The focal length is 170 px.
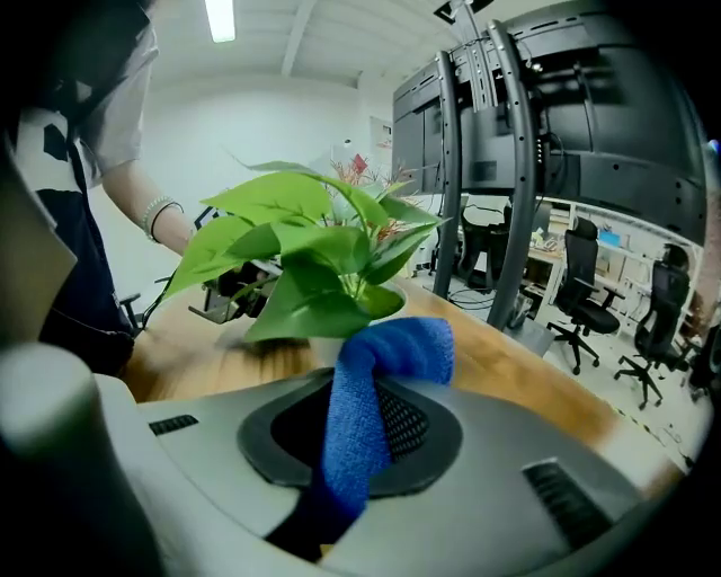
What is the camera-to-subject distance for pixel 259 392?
0.213ft

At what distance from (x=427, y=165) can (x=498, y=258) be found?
1058mm

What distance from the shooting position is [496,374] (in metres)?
0.150

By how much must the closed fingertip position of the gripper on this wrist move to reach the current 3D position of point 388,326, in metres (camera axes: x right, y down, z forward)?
(0.027, -0.028, 0.007)

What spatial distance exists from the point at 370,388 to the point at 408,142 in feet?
3.165

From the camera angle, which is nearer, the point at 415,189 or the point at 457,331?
the point at 457,331

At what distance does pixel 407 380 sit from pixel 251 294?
21.5cm

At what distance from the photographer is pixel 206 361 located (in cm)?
17.1

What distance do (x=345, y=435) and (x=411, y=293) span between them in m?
0.318

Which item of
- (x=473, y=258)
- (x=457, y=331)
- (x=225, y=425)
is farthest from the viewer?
(x=473, y=258)

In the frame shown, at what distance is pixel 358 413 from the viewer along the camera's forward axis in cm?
6.8

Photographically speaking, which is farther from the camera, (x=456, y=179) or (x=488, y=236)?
(x=488, y=236)

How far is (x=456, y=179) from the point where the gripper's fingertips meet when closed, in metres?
0.527

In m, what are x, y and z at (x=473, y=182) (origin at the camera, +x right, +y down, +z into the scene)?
(0.339, -0.314, 0.395)

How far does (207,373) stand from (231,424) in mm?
187

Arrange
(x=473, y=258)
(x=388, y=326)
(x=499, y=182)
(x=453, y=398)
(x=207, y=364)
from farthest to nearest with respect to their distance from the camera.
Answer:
(x=473, y=258)
(x=499, y=182)
(x=207, y=364)
(x=388, y=326)
(x=453, y=398)

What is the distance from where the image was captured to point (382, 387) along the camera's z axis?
82 millimetres

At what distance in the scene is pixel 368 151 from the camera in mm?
1628

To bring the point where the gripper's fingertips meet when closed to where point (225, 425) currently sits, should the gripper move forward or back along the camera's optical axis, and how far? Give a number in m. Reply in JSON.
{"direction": "back", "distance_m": 0.067}

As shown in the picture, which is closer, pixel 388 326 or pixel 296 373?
pixel 388 326

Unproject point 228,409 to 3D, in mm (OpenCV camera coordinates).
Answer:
(-50, 47, 48)

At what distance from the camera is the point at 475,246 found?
1242mm

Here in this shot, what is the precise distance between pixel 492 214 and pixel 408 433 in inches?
56.01

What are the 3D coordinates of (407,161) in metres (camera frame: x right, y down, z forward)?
(0.234, -0.608, 0.688)

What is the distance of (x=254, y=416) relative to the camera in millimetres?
49

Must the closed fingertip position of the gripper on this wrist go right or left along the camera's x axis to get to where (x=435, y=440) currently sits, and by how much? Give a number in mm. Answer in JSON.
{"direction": "right", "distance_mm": 32}

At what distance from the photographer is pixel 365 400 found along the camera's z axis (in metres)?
0.074
